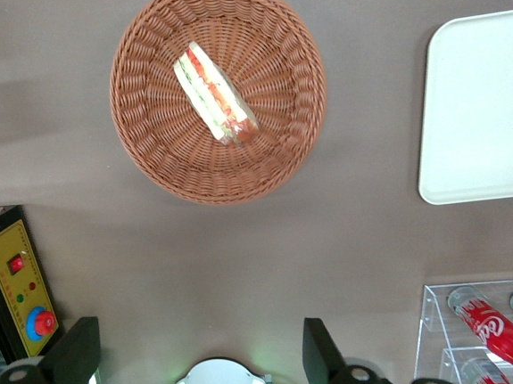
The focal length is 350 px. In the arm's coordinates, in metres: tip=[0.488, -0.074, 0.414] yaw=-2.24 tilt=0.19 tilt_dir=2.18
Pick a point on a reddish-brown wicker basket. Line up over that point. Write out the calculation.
Reddish-brown wicker basket: at (252, 34)
Where the gripper would land: (234, 157)
Offset right in the image ≈ 0.024 m
Offset up in the image ≈ 0.172 m
Image right, in the arm's axes = (cos(yaw), sin(yaw)) = (cos(-2.24), sin(-2.24)) = (-0.620, -0.784)
Image up, in the arm's axes = (-sin(yaw), cos(yaw)) = (0.784, -0.620)
Move = offset right × image right + offset up × image up = 0.024 × (-0.620, -0.784) + 0.172 × (0.784, -0.620) = (0.120, -0.125) m
New position = tip + move = (0.488, -0.074) + (0.120, -0.125) = (0.608, -0.199) m
Distance to move = √(0.120² + (-0.125)²) = 0.173 m
Lined up already (within 0.02 m)? 0.173 ≥ 0.02, so no
